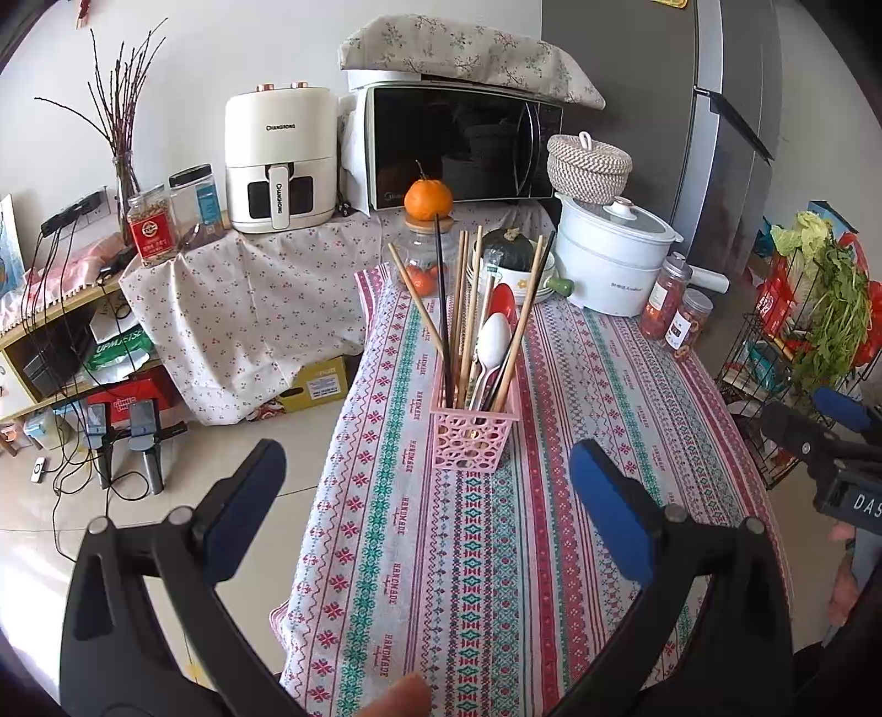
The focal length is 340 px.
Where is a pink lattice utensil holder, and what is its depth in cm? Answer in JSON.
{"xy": [476, 439], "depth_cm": 30.1}
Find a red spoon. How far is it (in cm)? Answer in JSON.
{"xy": [503, 301], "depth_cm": 31.7}
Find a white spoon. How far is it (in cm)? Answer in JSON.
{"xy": [492, 340], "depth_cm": 30.4}
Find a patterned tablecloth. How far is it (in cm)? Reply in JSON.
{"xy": [496, 552], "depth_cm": 26.7}
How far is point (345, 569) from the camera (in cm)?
24.8
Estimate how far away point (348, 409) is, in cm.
40.0
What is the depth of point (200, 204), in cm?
49.9
